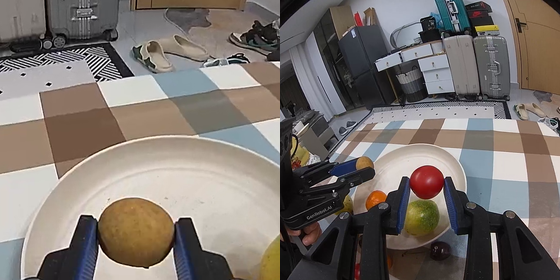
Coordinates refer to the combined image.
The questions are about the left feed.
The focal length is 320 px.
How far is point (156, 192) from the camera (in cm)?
23.0
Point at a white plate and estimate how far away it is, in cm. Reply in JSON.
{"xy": [196, 182], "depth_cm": 23.8}
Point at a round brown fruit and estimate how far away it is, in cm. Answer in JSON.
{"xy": [137, 238], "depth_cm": 10.9}
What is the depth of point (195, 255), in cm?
9.7
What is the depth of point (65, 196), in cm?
20.1
